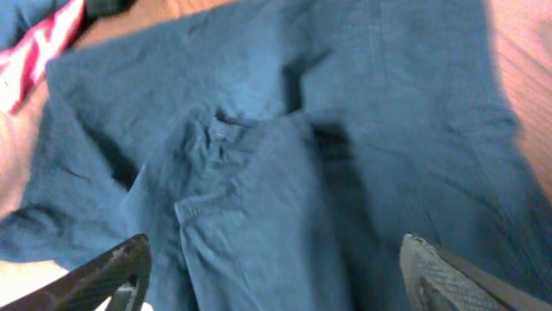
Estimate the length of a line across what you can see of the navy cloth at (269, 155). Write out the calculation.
Real span ≈ 49.2 cm
Endpoints: (34, 156), (520, 154)
Apparent span = √((520 - 34)² + (156 - 154)²) = 486 px
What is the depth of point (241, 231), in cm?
19.4
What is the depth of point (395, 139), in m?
0.251
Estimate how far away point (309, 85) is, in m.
0.274
